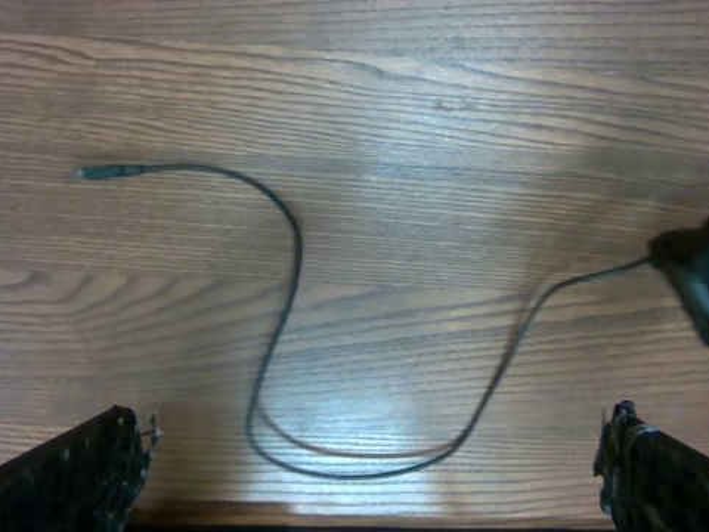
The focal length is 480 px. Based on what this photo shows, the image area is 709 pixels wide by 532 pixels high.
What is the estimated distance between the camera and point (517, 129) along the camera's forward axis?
33.9 centimetres

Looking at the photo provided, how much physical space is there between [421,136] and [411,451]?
9.69 inches

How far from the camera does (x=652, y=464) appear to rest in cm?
7.9

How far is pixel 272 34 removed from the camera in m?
0.328

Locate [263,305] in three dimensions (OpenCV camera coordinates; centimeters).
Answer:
(-6.7, 2.9, 36.2)

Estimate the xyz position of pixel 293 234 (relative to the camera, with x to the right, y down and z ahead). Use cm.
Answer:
(-4.4, -2.3, 35.3)

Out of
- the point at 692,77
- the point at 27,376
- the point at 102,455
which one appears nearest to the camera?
the point at 102,455

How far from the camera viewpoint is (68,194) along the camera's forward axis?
347 millimetres

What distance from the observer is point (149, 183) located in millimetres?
346

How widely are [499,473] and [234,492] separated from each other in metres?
0.218

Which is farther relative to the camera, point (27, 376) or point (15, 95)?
point (27, 376)

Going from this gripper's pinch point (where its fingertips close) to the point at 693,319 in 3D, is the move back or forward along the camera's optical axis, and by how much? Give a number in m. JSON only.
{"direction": "forward", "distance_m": 0.143}

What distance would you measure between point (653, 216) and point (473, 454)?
234mm

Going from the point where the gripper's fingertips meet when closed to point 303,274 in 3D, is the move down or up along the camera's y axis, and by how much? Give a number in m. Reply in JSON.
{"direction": "up", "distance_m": 0.028}

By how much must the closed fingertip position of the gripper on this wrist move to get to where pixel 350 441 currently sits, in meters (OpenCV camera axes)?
(-0.007, 0.106, 0.288)

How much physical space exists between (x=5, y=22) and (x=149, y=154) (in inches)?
4.80

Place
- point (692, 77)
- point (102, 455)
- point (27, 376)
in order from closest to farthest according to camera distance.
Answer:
point (102, 455), point (692, 77), point (27, 376)

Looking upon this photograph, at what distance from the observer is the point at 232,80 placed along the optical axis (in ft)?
1.093

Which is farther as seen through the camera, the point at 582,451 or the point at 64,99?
the point at 582,451

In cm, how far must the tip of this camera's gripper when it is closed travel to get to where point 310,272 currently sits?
26.7

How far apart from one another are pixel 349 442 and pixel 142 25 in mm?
337

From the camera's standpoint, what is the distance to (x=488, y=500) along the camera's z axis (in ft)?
1.293

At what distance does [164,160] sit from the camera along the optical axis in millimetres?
343

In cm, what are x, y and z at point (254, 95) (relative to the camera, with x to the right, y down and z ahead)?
(-6.9, -11.8, 33.5)

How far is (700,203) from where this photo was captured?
349mm

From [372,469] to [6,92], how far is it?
1.252 feet
